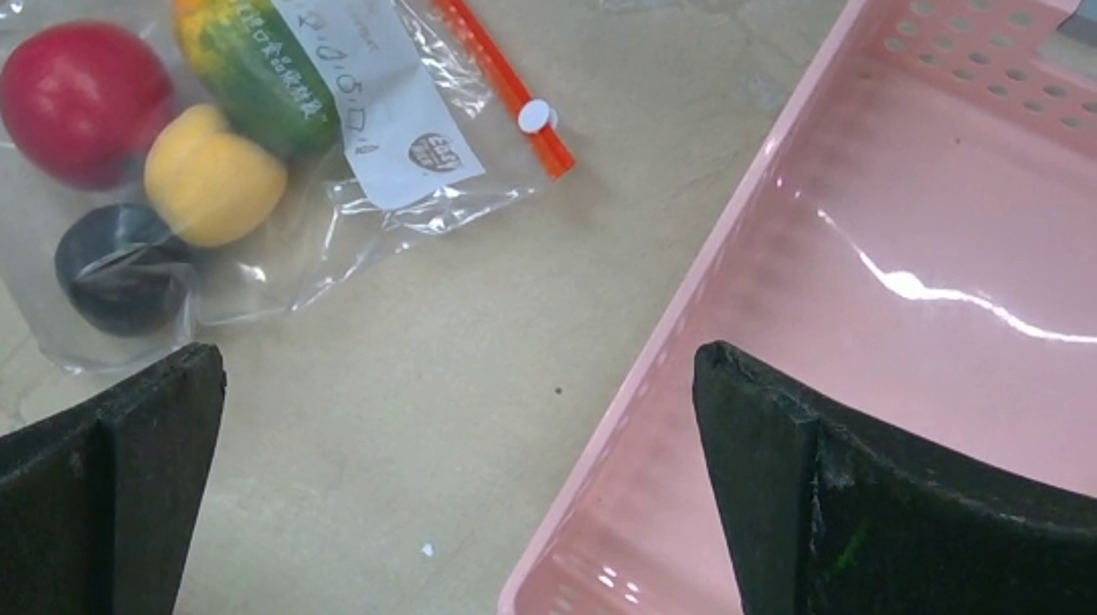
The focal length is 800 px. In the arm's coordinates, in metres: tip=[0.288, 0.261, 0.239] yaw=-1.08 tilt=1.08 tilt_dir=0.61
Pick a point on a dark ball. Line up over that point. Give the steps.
Dark ball: pixel (122, 270)
Where the gripper would land: (574, 390)
Error right in the image ≈ -0.198 m
Error up in the image ≈ 0.055 m
Image right, in the arm's axes = (cos(yaw), sin(yaw)) = (cos(-1.08), sin(-1.08)) = (0.471, -0.882)
Image up, in the arm's axes = (-sin(yaw), cos(yaw)) = (0.882, 0.471)
Move = error right × image right + error up × image up = -0.198 × (0.471, -0.882) + 0.055 × (0.882, 0.471) = (-0.045, 0.201) m
New position = tip + move = (0.288, 0.261) + (-0.045, 0.201) = (0.243, 0.462) m
Length of the move = √((-0.045)² + 0.201²) = 0.206 m
Lined up before moving (within 0.02 m)? 0.206 ≥ 0.02, so no
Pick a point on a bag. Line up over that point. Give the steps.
Bag: pixel (239, 104)
Where the gripper would land: (574, 390)
Error right in the image ≈ -0.140 m
Error up in the image ≈ 0.127 m
Image right, in the arm's axes = (cos(yaw), sin(yaw)) = (cos(-1.08), sin(-1.08)) = (0.471, -0.882)
Image up, in the arm's axes = (-sin(yaw), cos(yaw)) = (0.882, 0.471)
Move = error right × image right + error up × image up = -0.140 × (0.471, -0.882) + 0.127 × (0.882, 0.471) = (0.046, 0.183) m
New position = tip + move = (0.288, 0.261) + (0.046, 0.183) = (0.334, 0.444) m
Length of the move = √(0.046² + 0.183²) = 0.189 m
Lined up before moving (within 0.02 m)? 0.189 ≥ 0.02, so no
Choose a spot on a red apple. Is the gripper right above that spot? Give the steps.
Red apple: pixel (88, 92)
Where the gripper would land: (574, 390)
Error right in the image ≈ -0.213 m
Error up in the image ≈ 0.138 m
Image right, in the arm's axes = (cos(yaw), sin(yaw)) = (cos(-1.08), sin(-1.08)) = (0.471, -0.882)
Image up, in the arm's axes = (-sin(yaw), cos(yaw)) = (0.882, 0.471)
Move = error right × image right + error up × image up = -0.213 × (0.471, -0.882) + 0.138 × (0.882, 0.471) = (0.021, 0.253) m
New position = tip + move = (0.288, 0.261) + (0.021, 0.253) = (0.309, 0.514) m
Length of the move = √(0.021² + 0.253²) = 0.254 m
Lined up (within 0.02 m)? 0.254 ≥ 0.02, so no
